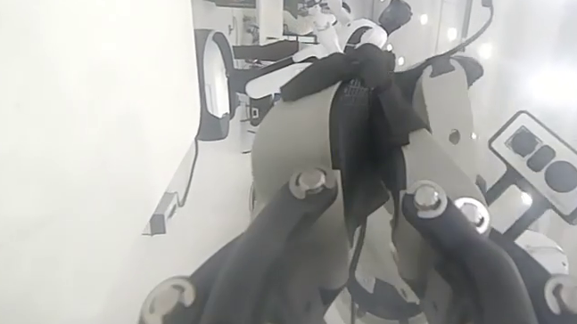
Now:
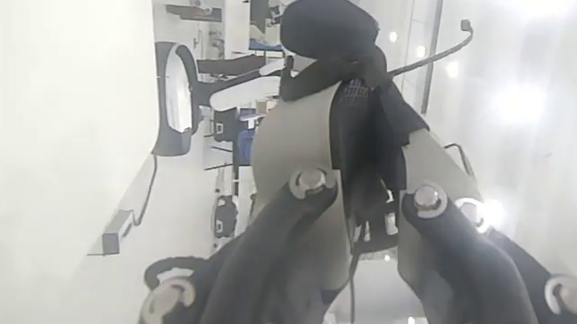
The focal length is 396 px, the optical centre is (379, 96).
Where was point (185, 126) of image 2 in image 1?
[224, 112]
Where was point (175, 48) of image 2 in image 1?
[211, 35]
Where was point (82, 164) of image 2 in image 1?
[124, 156]
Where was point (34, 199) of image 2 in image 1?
[77, 195]
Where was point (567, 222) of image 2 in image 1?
out of view
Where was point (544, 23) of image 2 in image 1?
out of view
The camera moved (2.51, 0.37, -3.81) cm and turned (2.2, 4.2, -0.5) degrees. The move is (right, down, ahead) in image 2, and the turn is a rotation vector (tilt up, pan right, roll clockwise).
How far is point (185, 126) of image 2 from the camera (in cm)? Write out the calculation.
Same point in image 1: (224, 112)
Lens distortion: small
With the camera's turn undone = (224, 112) rotated by (-2.2, -4.2, 0.5) degrees = (189, 127)
Parallax in x = 189 - 185 = 4 px, too small to triangulate
Estimated depth ≈ 228.1 cm
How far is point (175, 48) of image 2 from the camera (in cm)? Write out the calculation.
Same point in image 1: (211, 35)
Lens distortion: small
With the camera's turn undone = (211, 35) rotated by (-2.2, -4.2, 0.5) degrees = (177, 47)
Parallax in x = 177 - 175 = 2 px, too small to triangulate
Estimated depth ≈ 230.8 cm
